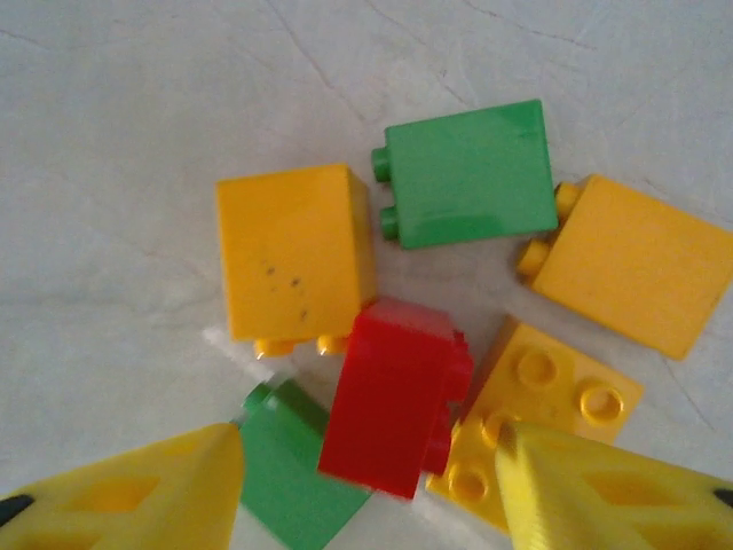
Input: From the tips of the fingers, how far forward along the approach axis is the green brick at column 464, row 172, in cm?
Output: Approx. 4.2 cm
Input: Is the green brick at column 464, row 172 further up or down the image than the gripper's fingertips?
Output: Up
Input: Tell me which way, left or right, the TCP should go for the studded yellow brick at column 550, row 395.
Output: Right
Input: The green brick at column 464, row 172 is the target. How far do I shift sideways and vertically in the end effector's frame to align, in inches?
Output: Right: 0.9 in / up: 1.8 in
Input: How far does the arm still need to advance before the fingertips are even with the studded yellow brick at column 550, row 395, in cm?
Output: Approx. 1.5 cm
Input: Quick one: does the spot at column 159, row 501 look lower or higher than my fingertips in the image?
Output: Lower
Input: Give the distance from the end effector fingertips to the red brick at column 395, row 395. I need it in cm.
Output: Approx. 1.7 cm
